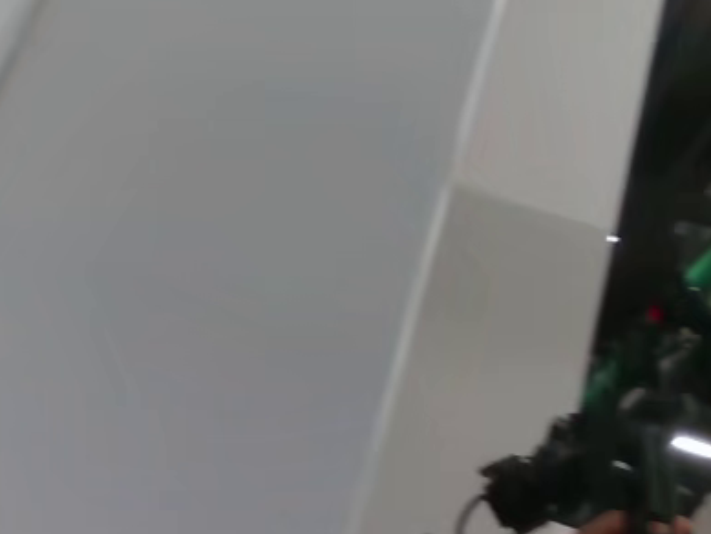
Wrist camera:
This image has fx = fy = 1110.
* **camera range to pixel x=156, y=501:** 31 inches
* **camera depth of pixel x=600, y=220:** 83 inches
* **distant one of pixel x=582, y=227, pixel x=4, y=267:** Pixel x=582, y=227
